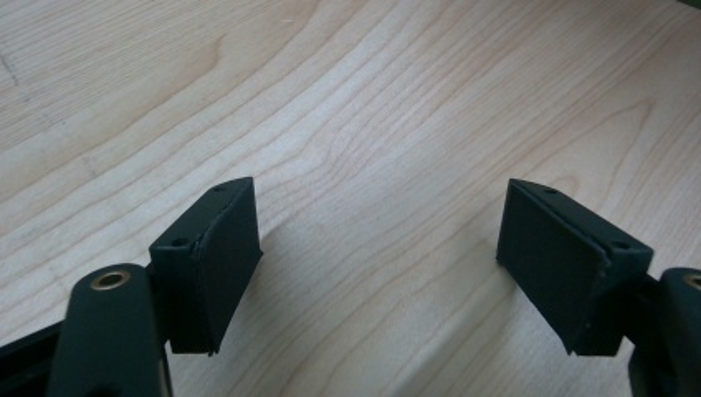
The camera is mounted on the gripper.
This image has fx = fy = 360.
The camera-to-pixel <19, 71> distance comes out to 5.3 inches.
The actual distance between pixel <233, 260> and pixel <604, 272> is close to 2.8 inches.
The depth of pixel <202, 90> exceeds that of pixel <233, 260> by 2.1 inches.
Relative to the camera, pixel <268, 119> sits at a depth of 5.0 inches.
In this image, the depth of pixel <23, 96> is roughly 5.1 inches.
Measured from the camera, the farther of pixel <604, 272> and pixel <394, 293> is pixel <394, 293>.
